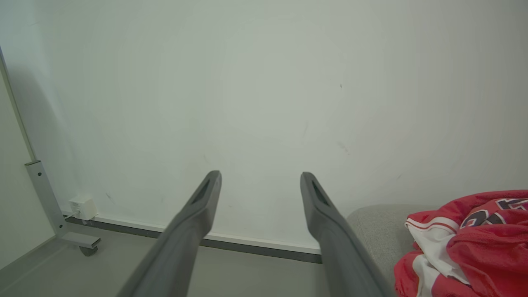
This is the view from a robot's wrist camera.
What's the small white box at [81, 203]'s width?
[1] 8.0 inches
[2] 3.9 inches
[2] 3.9 inches
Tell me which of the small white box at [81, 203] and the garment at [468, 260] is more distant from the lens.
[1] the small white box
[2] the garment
[1] the small white box
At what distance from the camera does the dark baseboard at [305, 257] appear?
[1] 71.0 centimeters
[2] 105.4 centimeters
[1] 71.0 centimeters
